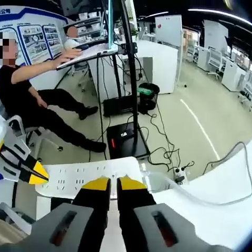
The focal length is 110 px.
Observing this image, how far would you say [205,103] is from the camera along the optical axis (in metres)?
1.48

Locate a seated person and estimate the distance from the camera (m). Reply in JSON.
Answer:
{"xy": [35, 100], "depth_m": 0.772}

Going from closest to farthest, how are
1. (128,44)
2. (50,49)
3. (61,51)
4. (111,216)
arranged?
(111,216) < (128,44) < (50,49) < (61,51)

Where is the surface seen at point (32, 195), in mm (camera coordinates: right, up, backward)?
(-1012, -792, -699)

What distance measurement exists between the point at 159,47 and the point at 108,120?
1.23 meters

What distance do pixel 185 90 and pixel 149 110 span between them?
93.4 cm

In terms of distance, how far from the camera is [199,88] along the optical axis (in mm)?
1797

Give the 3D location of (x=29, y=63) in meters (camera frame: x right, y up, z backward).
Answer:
(-1.712, 1.172, -1.176)

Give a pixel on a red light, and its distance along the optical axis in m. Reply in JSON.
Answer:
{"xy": [113, 143], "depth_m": 1.053}

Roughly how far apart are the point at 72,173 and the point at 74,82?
9.226 feet

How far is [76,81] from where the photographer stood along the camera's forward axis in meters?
2.42

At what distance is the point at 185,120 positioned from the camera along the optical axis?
49.63 inches

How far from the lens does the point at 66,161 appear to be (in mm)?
1013

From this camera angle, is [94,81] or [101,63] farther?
[94,81]

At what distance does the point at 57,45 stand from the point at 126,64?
9.418 ft

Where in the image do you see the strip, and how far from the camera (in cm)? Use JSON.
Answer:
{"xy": [93, 170], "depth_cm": 19.0}

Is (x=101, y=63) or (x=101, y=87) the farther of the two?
(x=101, y=87)

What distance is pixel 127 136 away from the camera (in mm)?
1090

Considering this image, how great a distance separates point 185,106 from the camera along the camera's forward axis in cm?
143.9

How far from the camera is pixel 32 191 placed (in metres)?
0.73
